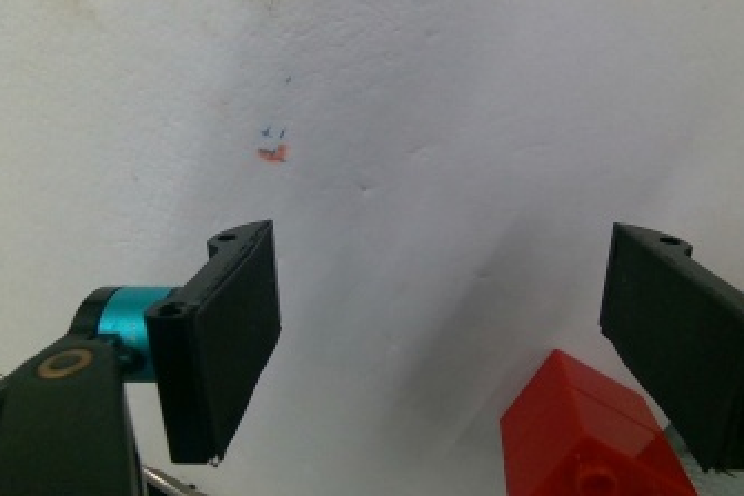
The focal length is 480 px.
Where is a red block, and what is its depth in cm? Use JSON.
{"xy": [589, 434], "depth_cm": 10.9}
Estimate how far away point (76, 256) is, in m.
0.160
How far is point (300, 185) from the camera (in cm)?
14.2
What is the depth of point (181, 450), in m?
0.071
